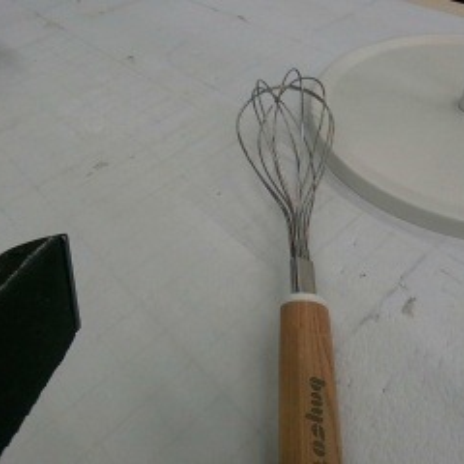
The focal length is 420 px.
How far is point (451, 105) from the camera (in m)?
0.268
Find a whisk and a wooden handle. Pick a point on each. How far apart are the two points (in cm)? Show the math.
Whisk: pixel (285, 126), depth: about 28.5 cm
Wooden handle: pixel (308, 399), depth: about 14.4 cm
Gap across the image: about 12.9 cm
Depth gap = 28.5 - 14.4 = 14.1 cm
Total distance = sqrt(gap across the image^2 + depth gap^2) = sqrt(12.9^2 + 14.1^2) = 19.1 cm
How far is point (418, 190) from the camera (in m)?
0.221
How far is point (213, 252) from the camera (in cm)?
21.8
